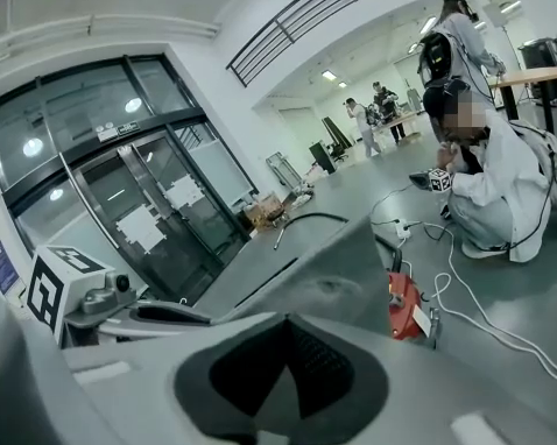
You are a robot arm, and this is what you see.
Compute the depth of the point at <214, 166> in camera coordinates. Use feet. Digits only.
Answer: 10.2
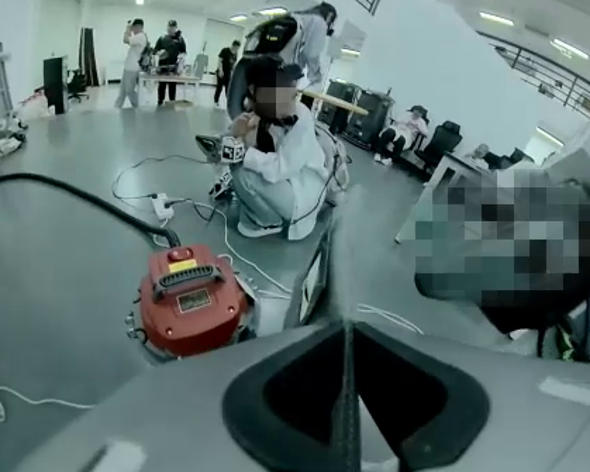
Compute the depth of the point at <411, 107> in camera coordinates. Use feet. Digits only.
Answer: 10.4
